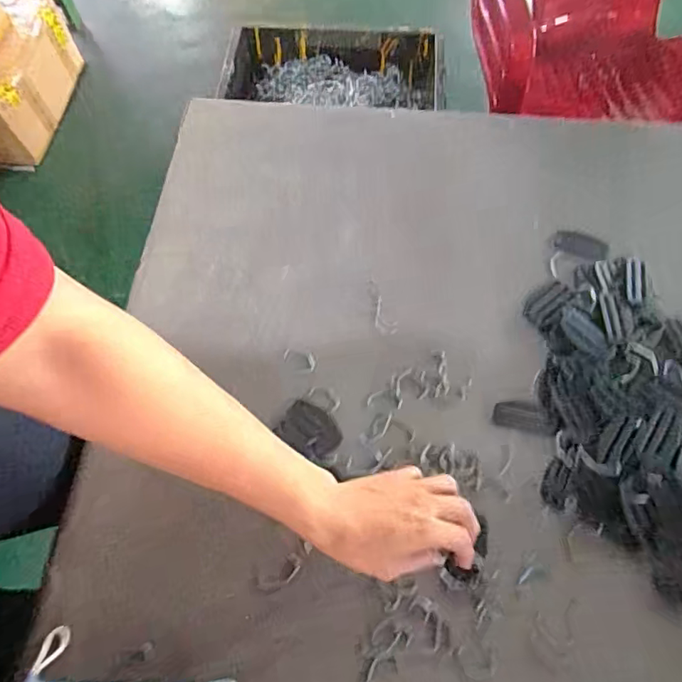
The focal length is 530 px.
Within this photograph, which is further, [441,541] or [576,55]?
[576,55]

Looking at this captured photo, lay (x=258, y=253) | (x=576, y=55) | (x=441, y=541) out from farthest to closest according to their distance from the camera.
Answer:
1. (x=576, y=55)
2. (x=258, y=253)
3. (x=441, y=541)

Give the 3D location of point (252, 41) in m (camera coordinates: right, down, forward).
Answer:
(-0.147, -0.497, 0.878)

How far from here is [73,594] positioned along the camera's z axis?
45.8 cm

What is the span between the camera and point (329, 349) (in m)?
0.55

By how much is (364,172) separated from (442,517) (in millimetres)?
416

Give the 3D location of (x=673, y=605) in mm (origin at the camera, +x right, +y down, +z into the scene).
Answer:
(272, 217, 434)

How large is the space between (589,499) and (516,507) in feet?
0.21

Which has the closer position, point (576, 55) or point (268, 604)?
point (268, 604)

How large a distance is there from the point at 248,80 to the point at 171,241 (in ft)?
1.48

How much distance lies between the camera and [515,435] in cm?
50.5

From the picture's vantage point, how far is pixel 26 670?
0.43 meters

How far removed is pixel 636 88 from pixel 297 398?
38.81 inches

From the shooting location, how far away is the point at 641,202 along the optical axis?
2.055 feet

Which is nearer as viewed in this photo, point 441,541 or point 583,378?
point 441,541

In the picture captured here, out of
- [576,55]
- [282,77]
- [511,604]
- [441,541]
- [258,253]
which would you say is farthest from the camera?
[576,55]

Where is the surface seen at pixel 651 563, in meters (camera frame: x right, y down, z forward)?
(0.264, 0.189, 0.450)

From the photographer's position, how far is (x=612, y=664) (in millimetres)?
424

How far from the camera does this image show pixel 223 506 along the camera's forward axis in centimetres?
49.0

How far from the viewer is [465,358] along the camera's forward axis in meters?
0.54

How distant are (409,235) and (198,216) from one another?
0.25 m

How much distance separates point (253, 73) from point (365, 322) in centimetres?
57.3

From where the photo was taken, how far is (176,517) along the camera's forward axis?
48.6 cm
